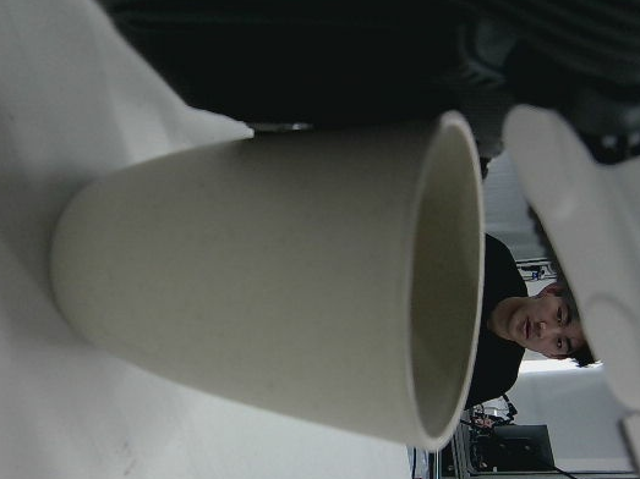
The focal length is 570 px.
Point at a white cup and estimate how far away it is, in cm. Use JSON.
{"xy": [290, 274], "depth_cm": 10.5}
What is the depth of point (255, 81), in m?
0.092
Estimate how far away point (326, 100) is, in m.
0.098
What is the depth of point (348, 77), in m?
0.090
